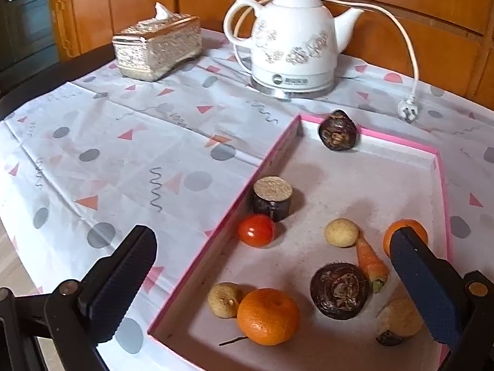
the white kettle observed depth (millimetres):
399
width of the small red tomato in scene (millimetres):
30
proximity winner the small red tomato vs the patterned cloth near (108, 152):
small red tomato
